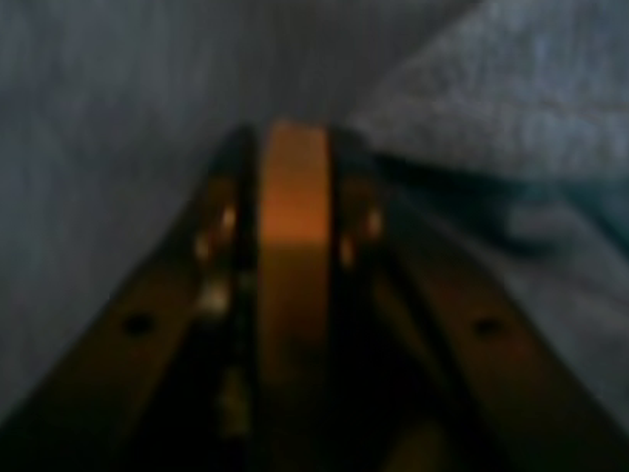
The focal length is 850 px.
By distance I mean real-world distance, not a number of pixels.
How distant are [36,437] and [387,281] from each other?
41 mm

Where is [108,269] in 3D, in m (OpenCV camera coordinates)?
(-0.042, 0.007, 0.173)

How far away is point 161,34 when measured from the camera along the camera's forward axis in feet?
0.558

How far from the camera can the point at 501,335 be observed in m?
0.080

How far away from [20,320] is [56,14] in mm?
63

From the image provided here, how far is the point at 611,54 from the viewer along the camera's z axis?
159 mm

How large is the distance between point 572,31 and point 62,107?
101 mm

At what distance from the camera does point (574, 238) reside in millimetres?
161

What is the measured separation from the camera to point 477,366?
0.076 metres

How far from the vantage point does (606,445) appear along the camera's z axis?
0.067 m

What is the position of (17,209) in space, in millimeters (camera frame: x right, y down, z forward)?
(-62, -5, 175)

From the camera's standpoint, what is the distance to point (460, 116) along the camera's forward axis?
16.1cm

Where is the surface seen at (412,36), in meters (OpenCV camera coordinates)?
(0.019, -0.038, 0.163)

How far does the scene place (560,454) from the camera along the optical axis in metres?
0.066

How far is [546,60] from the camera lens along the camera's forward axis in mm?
160
